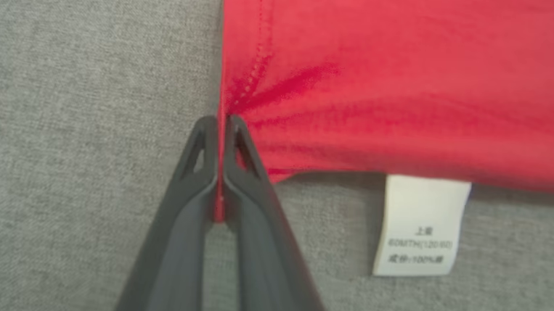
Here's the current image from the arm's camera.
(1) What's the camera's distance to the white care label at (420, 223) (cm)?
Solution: about 12.3 centimeters
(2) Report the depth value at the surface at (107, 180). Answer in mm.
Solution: about 105 millimeters
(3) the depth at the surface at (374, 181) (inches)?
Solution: about 5.1 inches
